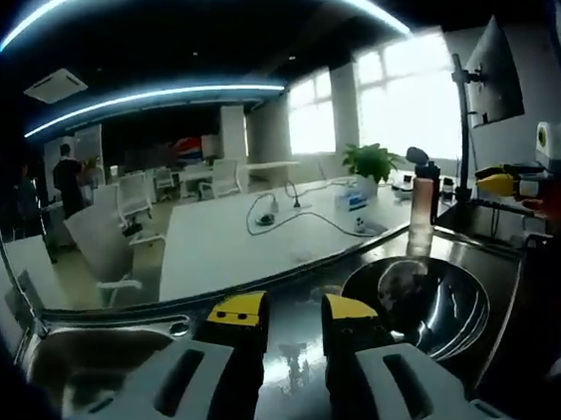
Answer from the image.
**Of the spot at (343, 60) and the steel bowl at pixel (423, 306), is the latter farther from the camera?**
no

**Estimate, in the real 3D scene, the distance from the dark-capped bottle at pixel (420, 206) to the steel bowl at pixel (423, 306). Use m. Tell me briefly.**
Around 0.31m.

**Has the dark-capped bottle at pixel (420, 206) got more than 0.6m of space between it and the camera?**
no

